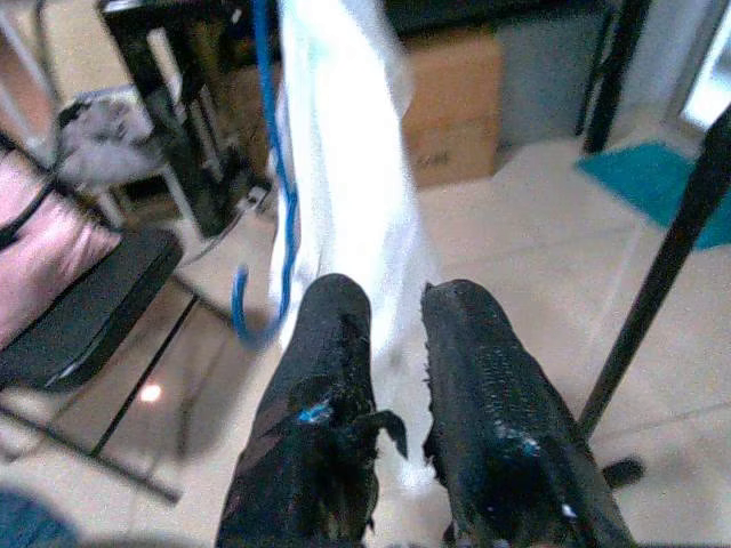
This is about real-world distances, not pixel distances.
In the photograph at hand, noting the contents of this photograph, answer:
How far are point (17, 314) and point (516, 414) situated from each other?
0.97 metres

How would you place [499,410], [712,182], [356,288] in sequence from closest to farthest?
1. [499,410]
2. [356,288]
3. [712,182]

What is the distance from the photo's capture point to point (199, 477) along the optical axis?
39.70 inches

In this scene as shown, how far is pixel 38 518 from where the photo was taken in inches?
39.19

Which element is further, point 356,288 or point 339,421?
point 356,288

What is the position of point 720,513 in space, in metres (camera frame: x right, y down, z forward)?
(0.631, 0.432, 0.816)

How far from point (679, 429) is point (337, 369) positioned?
1.11 meters

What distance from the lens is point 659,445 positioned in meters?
0.91

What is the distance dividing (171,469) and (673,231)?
1.07m

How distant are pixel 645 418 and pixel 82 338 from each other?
1102mm

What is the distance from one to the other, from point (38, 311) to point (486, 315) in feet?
3.20

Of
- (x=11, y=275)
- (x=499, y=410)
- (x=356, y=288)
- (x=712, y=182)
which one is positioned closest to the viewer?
(x=499, y=410)

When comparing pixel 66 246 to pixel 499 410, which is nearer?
pixel 499 410

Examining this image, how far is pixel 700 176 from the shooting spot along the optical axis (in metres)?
0.36

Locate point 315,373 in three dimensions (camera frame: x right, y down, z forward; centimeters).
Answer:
(-0.7, 1.5, 6.7)

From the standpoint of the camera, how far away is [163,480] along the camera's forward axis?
1019 mm

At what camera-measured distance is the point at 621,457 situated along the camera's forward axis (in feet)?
2.95

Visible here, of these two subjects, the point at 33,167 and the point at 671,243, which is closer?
the point at 671,243

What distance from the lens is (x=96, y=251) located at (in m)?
0.91

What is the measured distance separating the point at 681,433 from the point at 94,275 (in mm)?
1214

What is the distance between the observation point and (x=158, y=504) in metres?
0.98

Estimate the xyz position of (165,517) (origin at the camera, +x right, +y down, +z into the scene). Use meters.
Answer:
(-0.418, 0.519, 0.956)

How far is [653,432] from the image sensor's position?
92.7 centimetres
